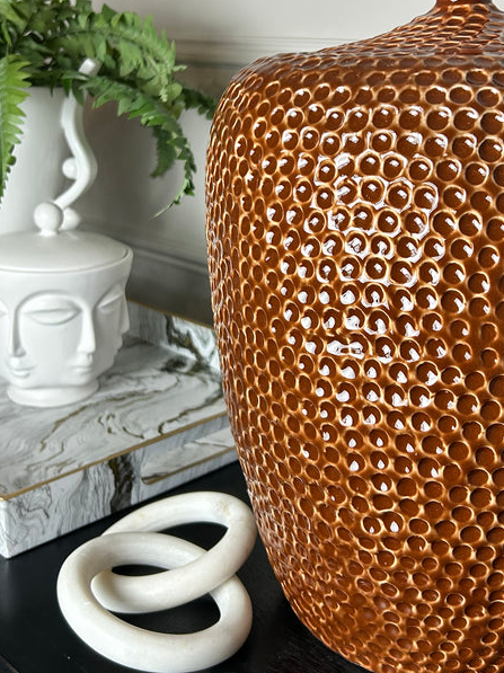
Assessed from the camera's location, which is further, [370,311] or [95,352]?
[95,352]

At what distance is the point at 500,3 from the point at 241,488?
1.56 ft

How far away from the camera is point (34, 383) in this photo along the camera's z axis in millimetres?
833

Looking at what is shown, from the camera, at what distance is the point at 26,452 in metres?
0.77

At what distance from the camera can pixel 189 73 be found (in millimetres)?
1070

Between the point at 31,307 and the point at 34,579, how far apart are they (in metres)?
0.25

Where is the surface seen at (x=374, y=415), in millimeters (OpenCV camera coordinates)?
(58, 37, 417)

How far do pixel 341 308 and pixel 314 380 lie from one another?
5 centimetres

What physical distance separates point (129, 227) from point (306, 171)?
2.79 ft

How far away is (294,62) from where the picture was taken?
439 mm

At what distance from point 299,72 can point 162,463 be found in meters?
0.42

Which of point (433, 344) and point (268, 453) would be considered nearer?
point (433, 344)

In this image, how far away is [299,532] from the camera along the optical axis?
50 centimetres

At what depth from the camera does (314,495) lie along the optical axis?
469 millimetres

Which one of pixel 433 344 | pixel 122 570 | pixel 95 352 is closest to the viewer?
pixel 433 344

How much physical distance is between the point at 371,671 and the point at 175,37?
0.79 meters

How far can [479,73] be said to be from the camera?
38 cm

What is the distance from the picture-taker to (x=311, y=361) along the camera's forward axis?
427 millimetres

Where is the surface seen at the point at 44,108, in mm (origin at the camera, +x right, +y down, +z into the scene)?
(-214, -235, 895)

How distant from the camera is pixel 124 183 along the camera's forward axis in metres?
1.21

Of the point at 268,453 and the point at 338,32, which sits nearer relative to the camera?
the point at 268,453

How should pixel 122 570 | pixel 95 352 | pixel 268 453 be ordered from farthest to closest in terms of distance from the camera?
pixel 95 352 → pixel 122 570 → pixel 268 453

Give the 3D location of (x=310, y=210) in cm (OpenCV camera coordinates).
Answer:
(3, -6, 40)
